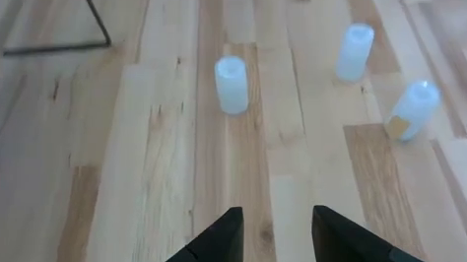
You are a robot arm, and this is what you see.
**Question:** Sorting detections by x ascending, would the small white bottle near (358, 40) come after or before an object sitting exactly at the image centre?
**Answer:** after

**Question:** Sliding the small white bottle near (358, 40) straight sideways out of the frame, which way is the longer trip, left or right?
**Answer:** left

